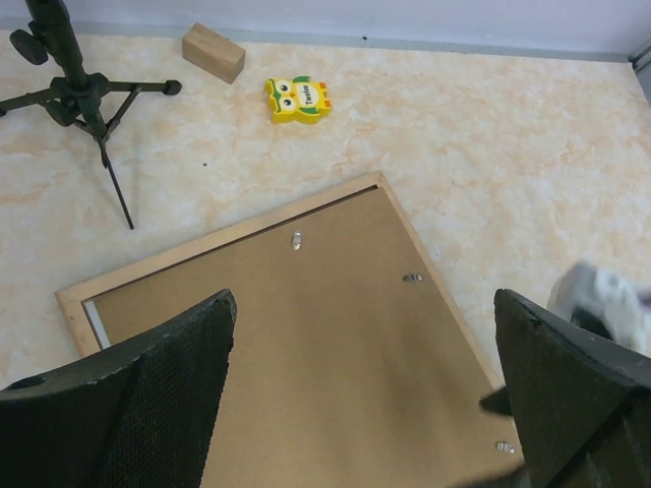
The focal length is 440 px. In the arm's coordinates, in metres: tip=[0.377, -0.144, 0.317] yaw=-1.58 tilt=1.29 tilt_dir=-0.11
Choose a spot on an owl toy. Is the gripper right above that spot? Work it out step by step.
Owl toy: at (299, 102)
Spot straight below the gripper: (265, 381)
Error right in the image ~ 0.009 m
Error up in the image ~ 0.303 m
Image right, in the arm's axes = (cos(yaw), sin(yaw)) = (cos(-1.58), sin(-1.58)) = (-0.009, -1.000)
Image up, in the arm's axes = (-sin(yaw), cos(yaw)) = (1.000, -0.009)
Move = error right * image right + error up * image up = 0.009 * (-0.009, -1.000) + 0.303 * (1.000, -0.009) = (0.303, -0.012) m
Goal = tip + move = (0.377, -0.144) + (0.303, -0.012) = (0.680, -0.156) m
Length of the move = sqrt(0.303**2 + (-0.012)**2) = 0.303 m
Lined up (within 0.02 m)? 0.303 >= 0.02, so no
